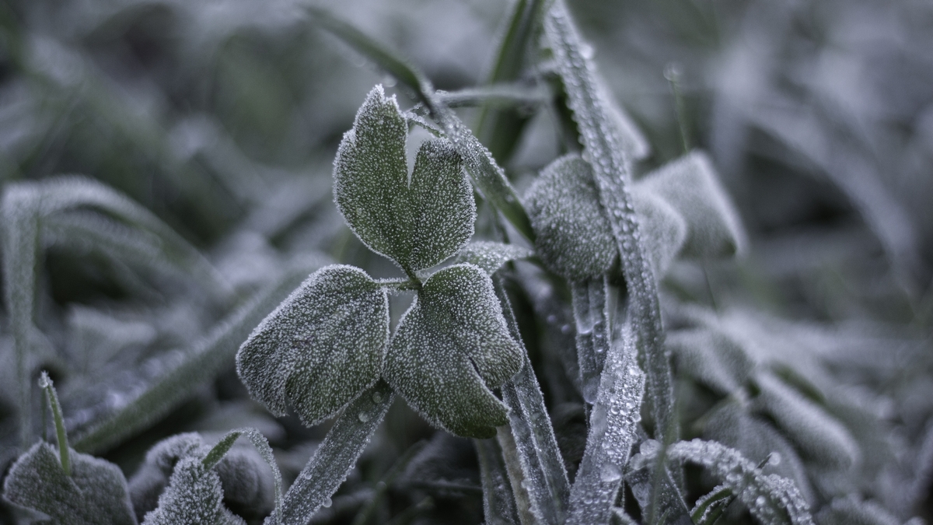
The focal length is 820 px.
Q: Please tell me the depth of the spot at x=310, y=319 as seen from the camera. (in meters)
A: 0.104
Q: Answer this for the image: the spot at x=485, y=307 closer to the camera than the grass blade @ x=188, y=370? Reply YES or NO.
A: YES
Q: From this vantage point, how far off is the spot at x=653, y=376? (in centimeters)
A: 11.2
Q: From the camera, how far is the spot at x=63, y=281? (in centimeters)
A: 16.8
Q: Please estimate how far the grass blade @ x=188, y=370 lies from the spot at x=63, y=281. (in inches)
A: 2.1
